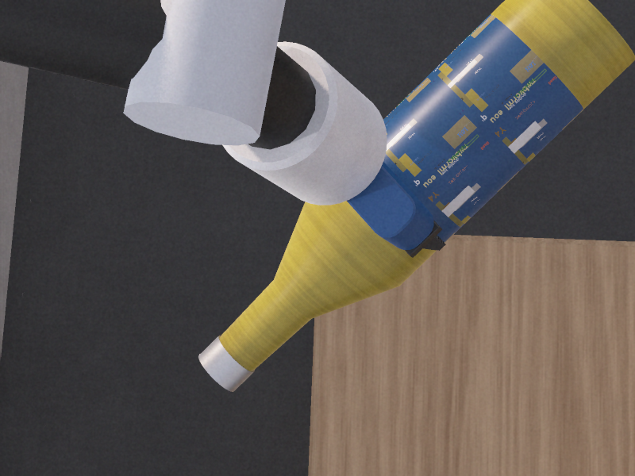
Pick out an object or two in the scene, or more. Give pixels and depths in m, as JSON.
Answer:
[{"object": "bottle", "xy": [439, 162], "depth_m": 0.760}]

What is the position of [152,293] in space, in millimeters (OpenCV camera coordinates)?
(-193, 64, 1608)

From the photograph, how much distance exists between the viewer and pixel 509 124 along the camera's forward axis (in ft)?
2.48

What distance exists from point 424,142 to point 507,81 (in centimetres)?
5.6

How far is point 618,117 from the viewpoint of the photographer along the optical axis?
164.7cm

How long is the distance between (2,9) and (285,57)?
12.5cm

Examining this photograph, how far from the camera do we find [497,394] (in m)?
1.13

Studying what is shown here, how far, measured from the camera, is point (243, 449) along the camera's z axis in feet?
5.16

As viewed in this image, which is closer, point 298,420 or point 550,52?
point 550,52

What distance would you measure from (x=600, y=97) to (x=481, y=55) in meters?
0.93

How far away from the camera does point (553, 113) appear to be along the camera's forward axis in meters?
0.76

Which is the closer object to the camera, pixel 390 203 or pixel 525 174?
pixel 390 203

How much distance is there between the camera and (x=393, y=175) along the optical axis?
2.299ft

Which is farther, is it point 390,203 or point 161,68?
point 390,203

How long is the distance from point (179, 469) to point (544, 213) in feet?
1.70

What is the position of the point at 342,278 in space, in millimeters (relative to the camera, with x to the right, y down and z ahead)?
(14, 23, 780)

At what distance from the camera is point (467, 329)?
113.7 cm

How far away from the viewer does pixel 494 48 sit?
75.8cm
